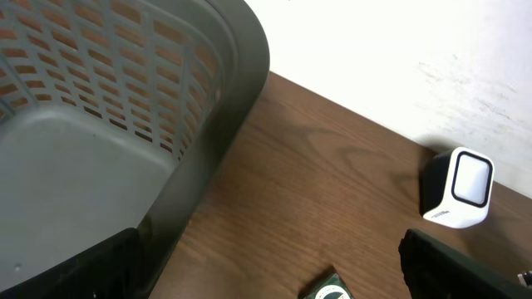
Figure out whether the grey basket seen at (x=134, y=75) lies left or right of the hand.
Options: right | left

left

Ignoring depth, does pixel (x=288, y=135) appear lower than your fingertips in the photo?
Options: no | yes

no

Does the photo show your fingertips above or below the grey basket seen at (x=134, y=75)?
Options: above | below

below

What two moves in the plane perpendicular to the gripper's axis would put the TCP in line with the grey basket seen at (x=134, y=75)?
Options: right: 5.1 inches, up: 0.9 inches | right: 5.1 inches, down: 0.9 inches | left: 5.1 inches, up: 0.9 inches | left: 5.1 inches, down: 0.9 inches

left: 5.1 inches, up: 0.9 inches

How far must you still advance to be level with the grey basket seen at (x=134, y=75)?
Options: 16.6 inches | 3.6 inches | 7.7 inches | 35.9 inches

7.7 inches

